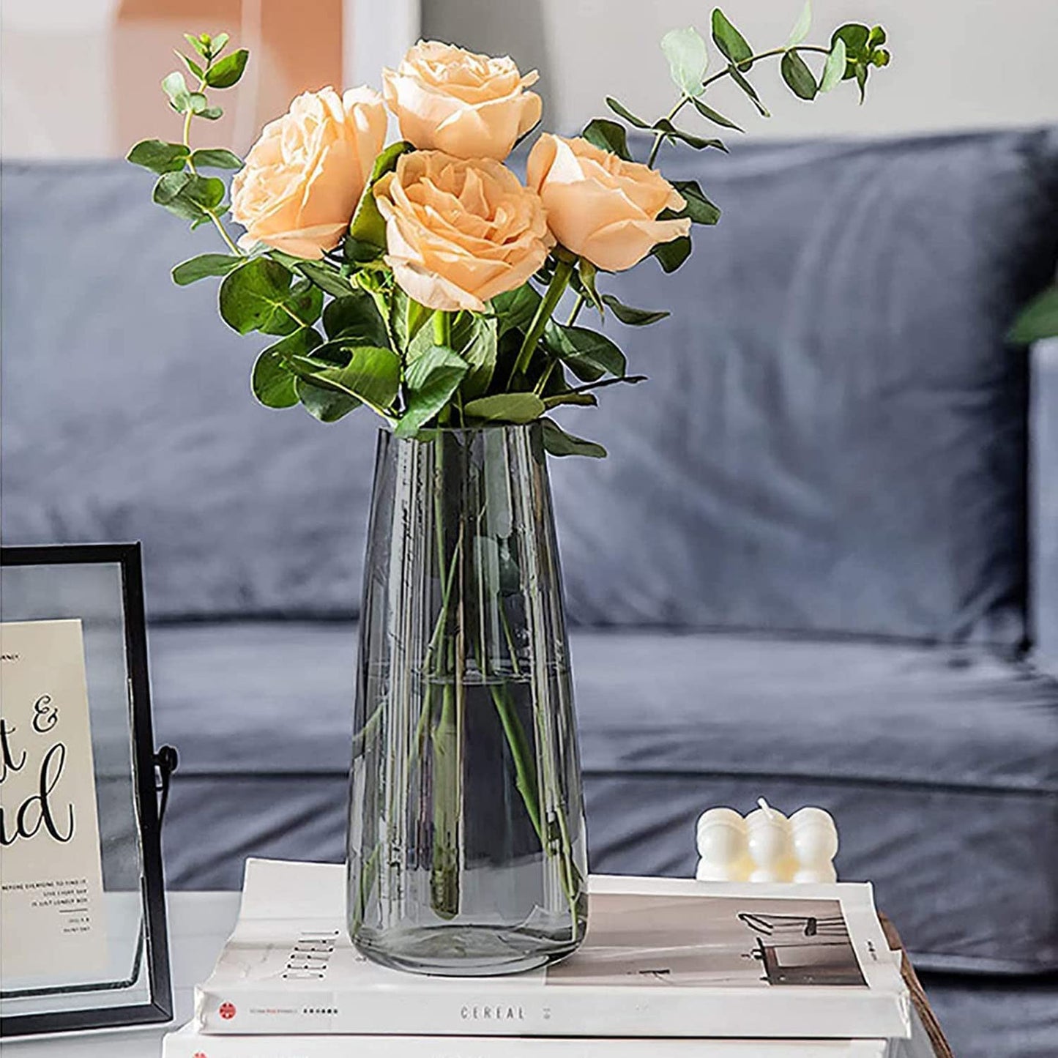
Q1. What's the physical length of the candle on book at (766, 846)?
A1. 69 millimeters.

Q2. Depth check: which is nearer the camera, the candle on book at (766, 846) or the bouquet of roses?
A2. The bouquet of roses.

Q3. Roughly how long would you say the white book at (581, 991) is?
A3. 280 millimeters.

Q4. Grasp planning: width of the clear glass vase at (466, 715)?
A4. 85 millimeters.

Q5. what length is the clear glass vase at (466, 715)
A5. 214 millimeters.

Q6. gripper aperture needed for the peach rose bloom at (460, 228)?
A6. 68 millimeters.

